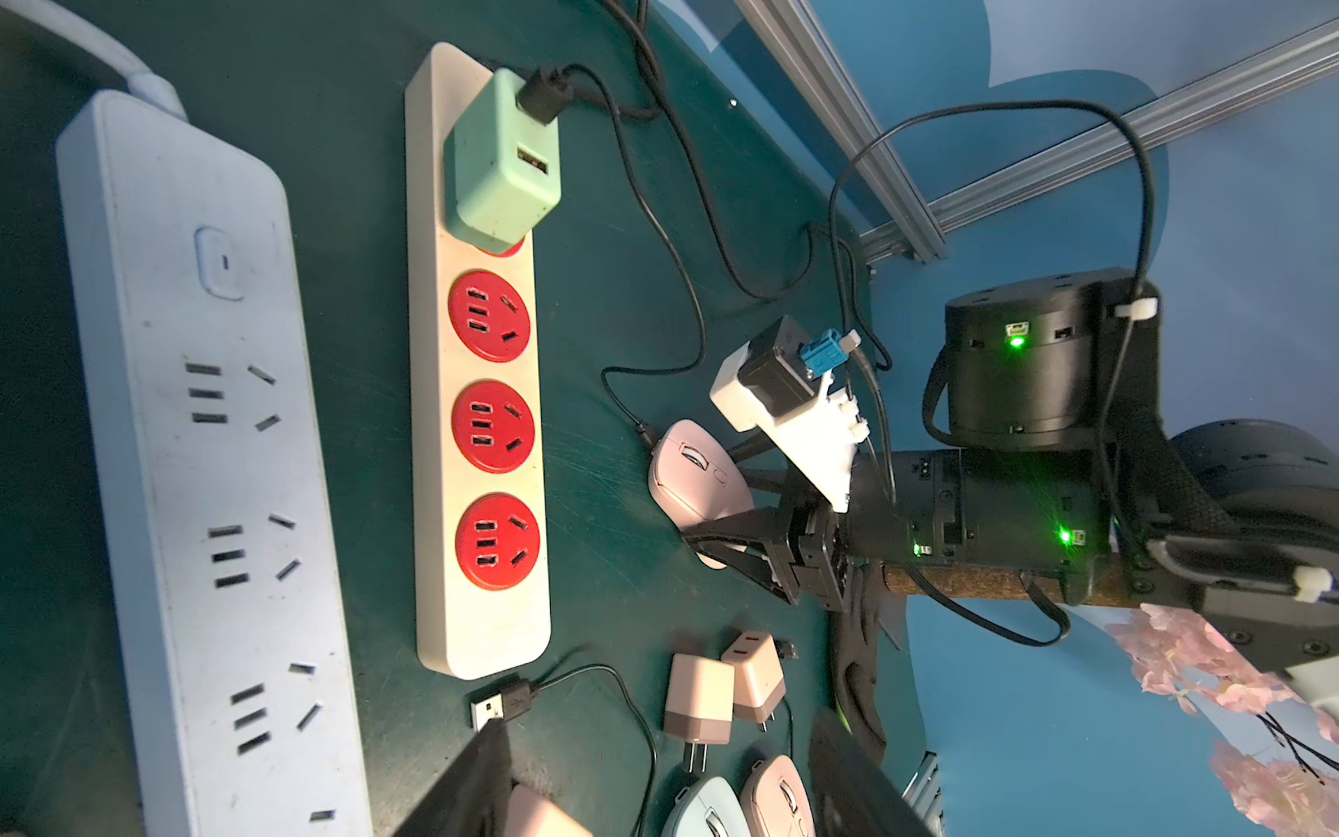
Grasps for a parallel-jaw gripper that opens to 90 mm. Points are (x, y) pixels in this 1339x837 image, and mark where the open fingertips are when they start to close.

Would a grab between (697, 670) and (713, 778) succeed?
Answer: No

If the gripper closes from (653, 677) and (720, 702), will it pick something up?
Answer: Yes

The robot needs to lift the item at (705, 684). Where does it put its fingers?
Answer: [[680, 639], [697, 752]]

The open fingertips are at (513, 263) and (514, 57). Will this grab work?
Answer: Yes

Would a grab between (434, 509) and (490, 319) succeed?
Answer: No

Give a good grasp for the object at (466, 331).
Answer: [[350, 393], [547, 418]]

